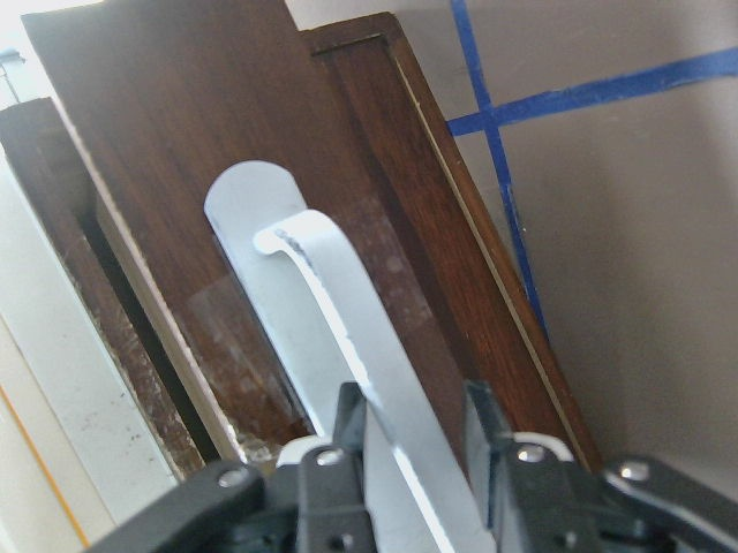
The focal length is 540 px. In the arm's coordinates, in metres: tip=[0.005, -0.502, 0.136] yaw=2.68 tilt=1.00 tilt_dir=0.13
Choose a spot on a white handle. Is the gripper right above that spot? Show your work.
White handle: at (334, 298)
Where the gripper would land: (679, 230)
Offset right in the image ≈ -0.016 m
Offset up in the image ≈ 0.040 m (measured parallel to the ground, though from here the point appears below the landing spot)
Image right, in the arm's axes = (cos(yaw), sin(yaw)) = (cos(2.68), sin(2.68)) = (-0.895, 0.445)
Image up, in the arm's axes = (-sin(yaw), cos(yaw)) = (-0.445, -0.895)
Move = offset right · image right + offset up · image up = -0.016 · (-0.895, 0.445) + 0.040 · (-0.445, -0.895) = (-0.003, -0.043) m
New position = tip + move = (0.005, -0.502) + (-0.003, -0.043) = (0.002, -0.545) m
Length of the move = √((-0.003)² + (-0.043)²) = 0.043 m
Lined up (within 0.02 m)? 0.043 ≥ 0.02, so no
